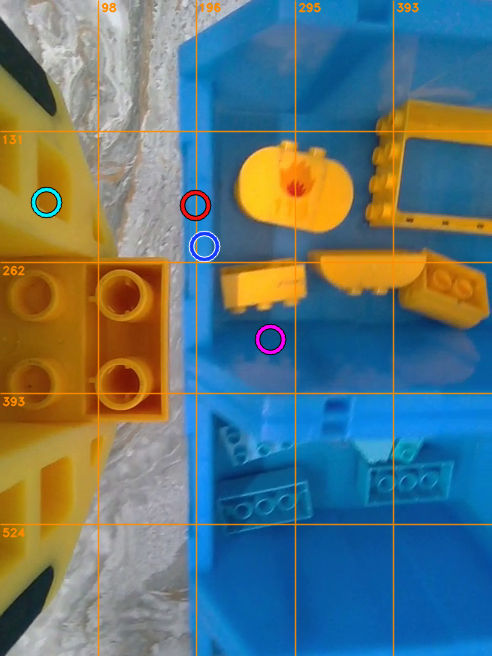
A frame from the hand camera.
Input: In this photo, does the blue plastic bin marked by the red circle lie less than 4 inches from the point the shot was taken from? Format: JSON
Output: {"result": false}
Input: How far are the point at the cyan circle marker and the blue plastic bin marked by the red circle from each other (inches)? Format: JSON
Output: {"result_in": 5.0}
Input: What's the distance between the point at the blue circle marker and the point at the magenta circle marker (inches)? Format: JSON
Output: {"result_in": 2.6}
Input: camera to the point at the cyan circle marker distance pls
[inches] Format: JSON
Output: {"result_in": 2.8}
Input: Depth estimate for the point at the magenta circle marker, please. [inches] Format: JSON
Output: {"result_in": 9.1}
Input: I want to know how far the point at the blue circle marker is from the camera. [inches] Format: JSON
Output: {"result_in": 7.8}
